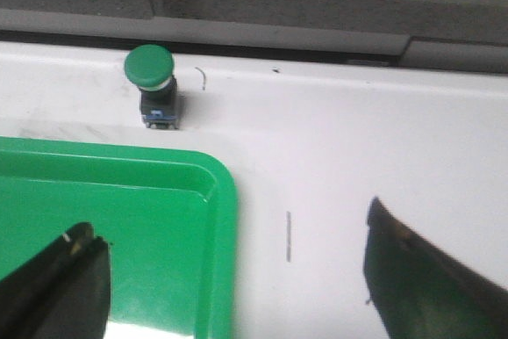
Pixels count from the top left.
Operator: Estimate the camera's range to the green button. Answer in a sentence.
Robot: It's 0.321 metres away.
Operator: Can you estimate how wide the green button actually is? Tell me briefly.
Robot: 0.035 metres wide.
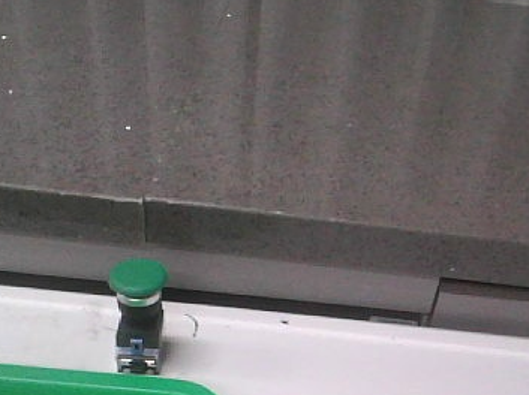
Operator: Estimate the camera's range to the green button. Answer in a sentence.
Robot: It's 0.480 metres away.
